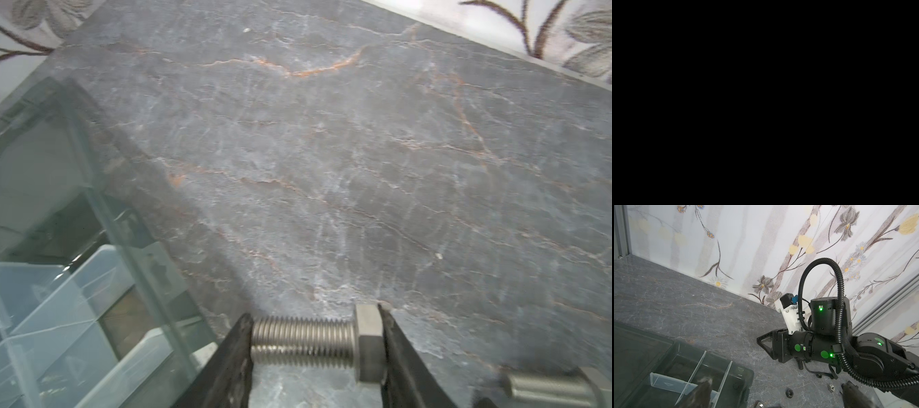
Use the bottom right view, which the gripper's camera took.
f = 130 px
The approach depth from the fingertips to the black nut at pixel (789, 393) is about 8.0 inches.
In the eye-in-hand camera, the up/down gap between the gripper's aim and the black nut at pixel (789, 393) is 12.2 inches down.
For the fingers to line up with the black nut at pixel (789, 393), the hand should shift 1.8 inches to the right.
